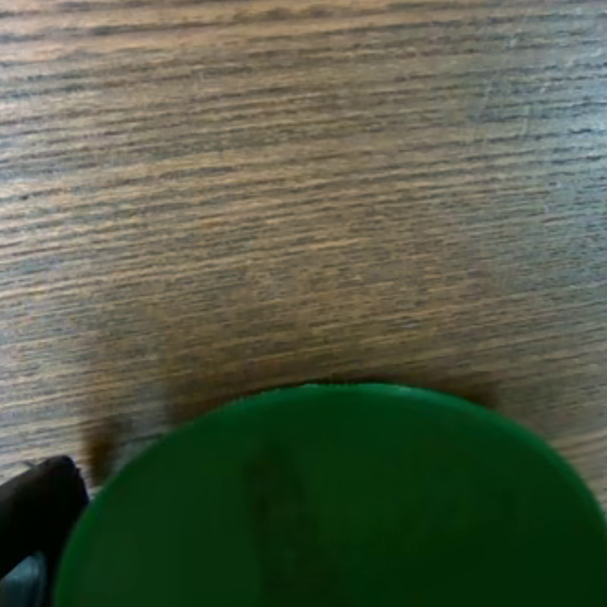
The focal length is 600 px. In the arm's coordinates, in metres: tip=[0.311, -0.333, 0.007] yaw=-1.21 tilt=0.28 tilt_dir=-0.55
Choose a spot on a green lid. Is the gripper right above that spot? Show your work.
Green lid: pixel (351, 496)
Going straight down, the gripper lands at: (366, 489)
Error right in the image: about -0.003 m
Error up in the image: about 0.001 m
Image right, in the arm's axes = (cos(yaw), sin(yaw)) = (cos(-1.21), sin(-1.21)) = (0.353, -0.936)
Image up, in the arm's axes = (-sin(yaw), cos(yaw)) = (0.936, 0.353)
Move = error right * image right + error up * image up = -0.003 * (0.353, -0.936) + 0.001 * (0.936, 0.353) = (0.000, 0.003) m
Target = tip + move = (0.311, -0.333) + (0.000, 0.003) = (0.311, -0.330) m
Length of the move = sqrt(0.000^2 + 0.003^2) = 0.003 m
Lined up (within 0.02 m)? 0.003 < 0.02, so yes
